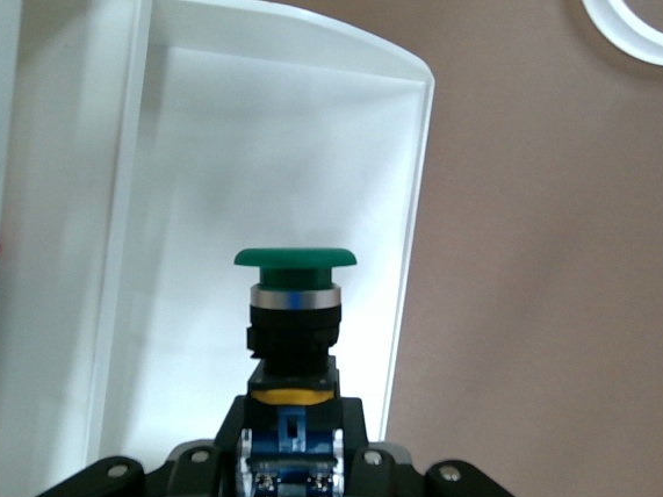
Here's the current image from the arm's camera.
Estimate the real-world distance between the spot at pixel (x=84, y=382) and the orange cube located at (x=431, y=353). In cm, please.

can't see any orange cube

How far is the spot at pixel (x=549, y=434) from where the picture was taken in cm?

34.2 cm

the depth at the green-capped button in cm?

13.0 cm

